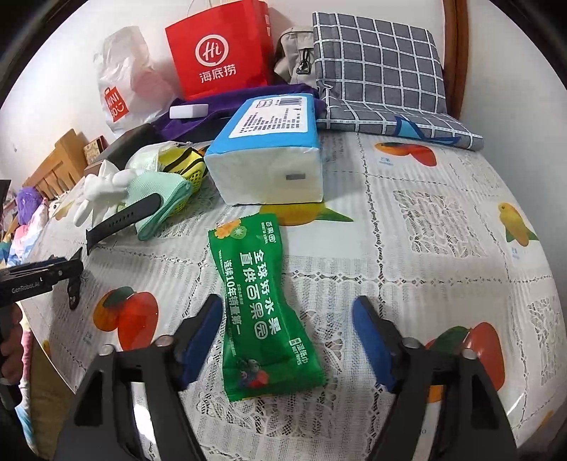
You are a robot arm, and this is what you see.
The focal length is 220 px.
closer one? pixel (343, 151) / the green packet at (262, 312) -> the green packet at (262, 312)
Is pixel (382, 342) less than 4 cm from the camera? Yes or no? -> no
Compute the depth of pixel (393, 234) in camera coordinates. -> 15.1 cm
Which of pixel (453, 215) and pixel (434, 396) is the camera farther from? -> pixel (453, 215)
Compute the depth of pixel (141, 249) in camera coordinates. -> 17.0 cm
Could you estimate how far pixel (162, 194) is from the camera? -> 17.3 cm
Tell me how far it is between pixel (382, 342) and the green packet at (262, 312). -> 7.0 cm
